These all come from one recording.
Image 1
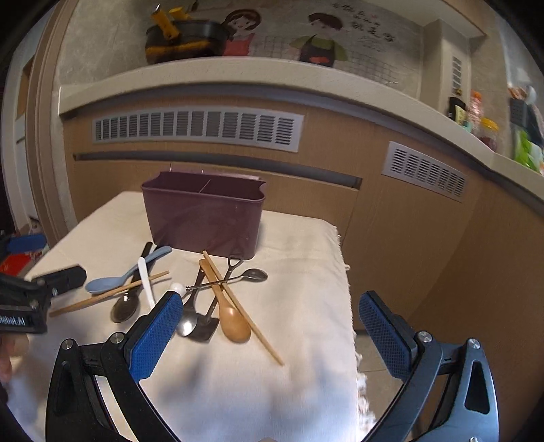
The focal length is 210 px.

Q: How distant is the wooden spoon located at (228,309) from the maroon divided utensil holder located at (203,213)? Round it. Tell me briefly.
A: That's roughly 5 in.
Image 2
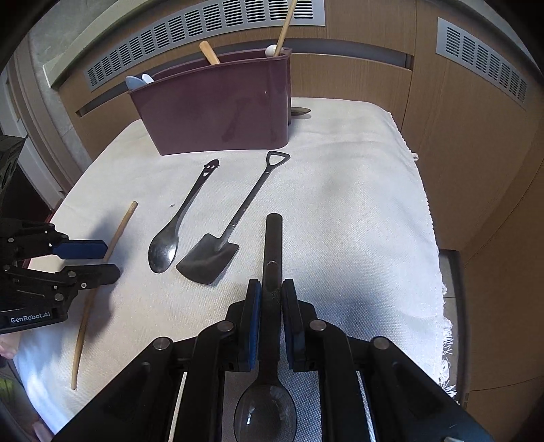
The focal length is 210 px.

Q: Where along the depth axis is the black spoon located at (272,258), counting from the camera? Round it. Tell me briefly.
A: Depth: 5 in.
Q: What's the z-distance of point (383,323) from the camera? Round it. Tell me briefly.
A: 4 in.
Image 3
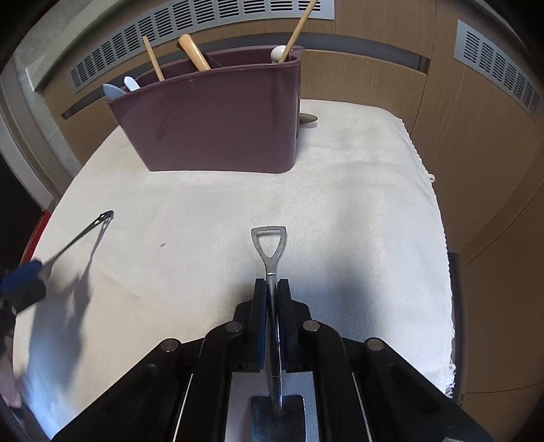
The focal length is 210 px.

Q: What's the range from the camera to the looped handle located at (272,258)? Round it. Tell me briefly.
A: Roughly 6 in.
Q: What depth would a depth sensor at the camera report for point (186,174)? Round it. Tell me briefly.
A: Point (186,174) sits about 8 in away.
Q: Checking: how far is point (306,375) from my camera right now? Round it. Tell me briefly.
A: Depth: 4 in.
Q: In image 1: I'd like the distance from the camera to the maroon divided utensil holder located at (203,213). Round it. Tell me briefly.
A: 11 in, roughly.
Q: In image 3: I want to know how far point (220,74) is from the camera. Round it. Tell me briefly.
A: Roughly 4 in from the viewpoint.
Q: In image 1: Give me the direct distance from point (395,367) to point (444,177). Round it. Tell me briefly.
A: Around 21 in.
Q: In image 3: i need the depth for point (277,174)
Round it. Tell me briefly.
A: 7 in or so.
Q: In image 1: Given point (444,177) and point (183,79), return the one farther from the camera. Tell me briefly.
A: That would be point (444,177).
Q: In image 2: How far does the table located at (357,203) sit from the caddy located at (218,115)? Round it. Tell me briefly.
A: About 6 in, straight-line.
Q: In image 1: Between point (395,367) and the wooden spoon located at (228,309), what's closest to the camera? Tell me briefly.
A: Closer: point (395,367)
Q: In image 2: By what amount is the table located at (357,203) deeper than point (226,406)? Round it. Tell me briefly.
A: Just about 3 in.
